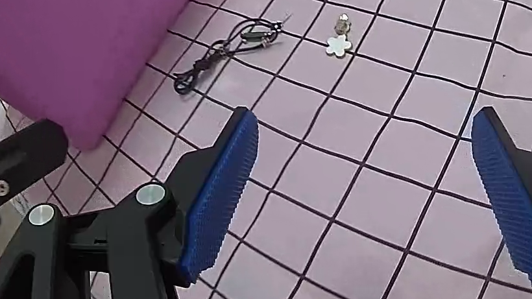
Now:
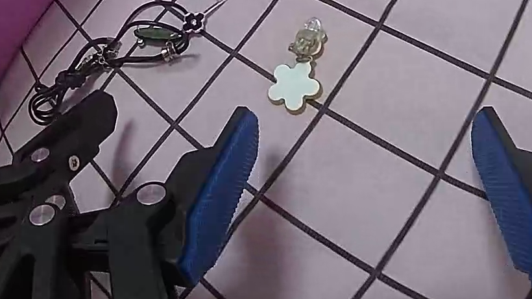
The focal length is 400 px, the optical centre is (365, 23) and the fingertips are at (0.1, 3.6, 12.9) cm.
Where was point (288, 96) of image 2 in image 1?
[336, 50]
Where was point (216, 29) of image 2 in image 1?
[289, 28]
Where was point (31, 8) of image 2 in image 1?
[149, 39]
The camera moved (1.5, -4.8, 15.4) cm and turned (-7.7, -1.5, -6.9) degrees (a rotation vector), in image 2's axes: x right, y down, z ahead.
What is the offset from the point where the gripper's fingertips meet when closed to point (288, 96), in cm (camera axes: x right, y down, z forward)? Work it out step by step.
Match in image 1: (336, 50)
Lens distortion: small
Corrected for the turn = (336, 50) rotated by (7.7, 1.5, 6.9) degrees = (347, -7)
Shift in y = -7 − 96 = -103 px
Pixels from centre = -7 − 23 = -30 px
Depth = (focal length × move down − pixels from centre × move ahead) ÷ shift = (400 × (-4.8) − (-30) × 15.4) ÷ (-103) = (-1920 − (-462)) ÷ (-103) = -1458 ÷ (-103) = 14.2 cm
Right of the camera = (x − centre x) × depth ÷ focal length = (288 − 365) × 14.2 ÷ 400 = -2.7 cm
Down from the camera = (y − centre y) × depth ÷ focal length = (96 − 23) × 14.2 ÷ 400 = 2.6 cm
From the fingertips = (right, down, depth) − fingertips = (-2.7, 2.6, 14.2) − (0.1, 3.6, 12.9) = (-2.8, -1.0, 1.3) cm
Between the fingers? maybe
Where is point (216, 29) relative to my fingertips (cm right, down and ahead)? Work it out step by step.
Match in image 1: (289, 28)
Lens distortion: too large to triangulate
Estimated depth ≈ 16.4 cm
Right of the camera ≈ -6.4 cm
Down from the camera ≈ 0.3 cm
From the fingertips = (right, down, depth) − fingertips = (-6.4, 0.3, 16.4) − (0.1, 3.6, 12.9) = (-6.5, -3.3, 3.5) cm
Between the fingers? no
